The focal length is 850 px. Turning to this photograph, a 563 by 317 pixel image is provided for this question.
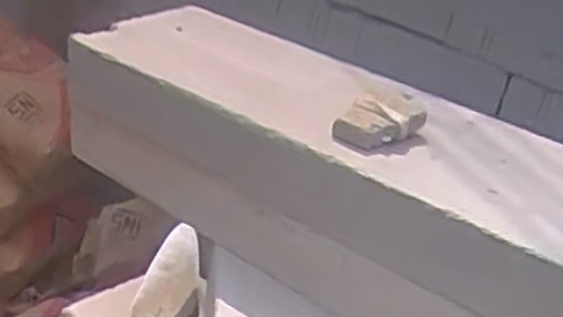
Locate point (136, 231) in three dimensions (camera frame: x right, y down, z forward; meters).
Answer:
(-0.282, 0.141, 1.644)

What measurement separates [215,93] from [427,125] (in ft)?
0.632

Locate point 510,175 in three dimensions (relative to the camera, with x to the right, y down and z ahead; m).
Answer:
(0.187, 0.014, 0.710)

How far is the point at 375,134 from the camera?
710 mm

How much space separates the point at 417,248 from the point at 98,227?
1081 mm

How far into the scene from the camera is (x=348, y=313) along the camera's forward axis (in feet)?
2.431

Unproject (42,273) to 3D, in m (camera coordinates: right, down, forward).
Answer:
(-0.476, 0.228, 1.666)

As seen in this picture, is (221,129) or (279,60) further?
(279,60)

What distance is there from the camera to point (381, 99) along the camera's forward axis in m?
0.753

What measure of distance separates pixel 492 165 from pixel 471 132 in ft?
0.152

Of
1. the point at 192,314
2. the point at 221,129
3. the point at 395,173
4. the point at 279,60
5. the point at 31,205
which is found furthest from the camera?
the point at 31,205

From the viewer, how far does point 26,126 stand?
1596 mm

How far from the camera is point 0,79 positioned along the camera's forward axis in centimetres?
158.9

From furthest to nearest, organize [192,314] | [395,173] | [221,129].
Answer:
[192,314], [221,129], [395,173]

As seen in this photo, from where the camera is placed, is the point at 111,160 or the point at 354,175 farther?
the point at 111,160

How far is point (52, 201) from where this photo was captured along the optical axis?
1647 mm

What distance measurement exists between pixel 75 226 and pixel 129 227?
0.348ft

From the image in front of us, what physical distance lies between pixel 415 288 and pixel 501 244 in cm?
8.9

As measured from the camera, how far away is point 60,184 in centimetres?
163.5

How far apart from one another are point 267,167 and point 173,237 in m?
0.367

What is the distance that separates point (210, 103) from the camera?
0.771 metres

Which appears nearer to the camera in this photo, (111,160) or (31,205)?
(111,160)

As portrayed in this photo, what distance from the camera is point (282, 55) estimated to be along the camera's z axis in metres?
0.852
